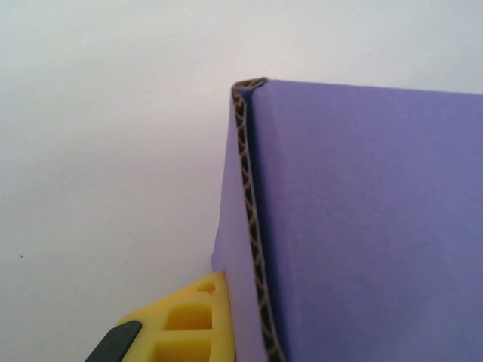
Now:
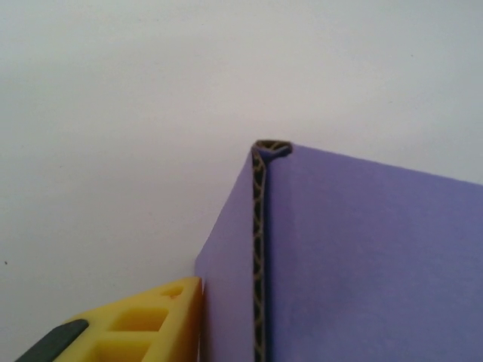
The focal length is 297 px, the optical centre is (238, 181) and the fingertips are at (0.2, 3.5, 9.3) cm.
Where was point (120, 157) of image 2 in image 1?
[117, 149]
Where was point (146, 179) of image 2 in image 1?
[145, 165]
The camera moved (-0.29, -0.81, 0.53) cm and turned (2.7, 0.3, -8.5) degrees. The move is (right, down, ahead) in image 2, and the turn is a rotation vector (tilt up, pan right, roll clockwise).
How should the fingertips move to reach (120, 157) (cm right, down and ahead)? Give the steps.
In image 1: (117, 149)
Lens distortion: too large to triangulate
Estimated depth ≈ 14.5 cm
Right of the camera = (x − centre x) × depth ÷ focal length = (120 − 238) × 14.5 ÷ 297 = -5.8 cm
Down from the camera = (y − centre y) × depth ÷ focal length = (157 − 181) × 14.5 ÷ 297 = -1.2 cm
From the fingertips = (right, down, depth) − fingertips = (-5.8, -1.2, 14.5) − (0.2, 3.5, 9.3) = (-6.0, -4.7, 5.2) cm
Between the fingers? no
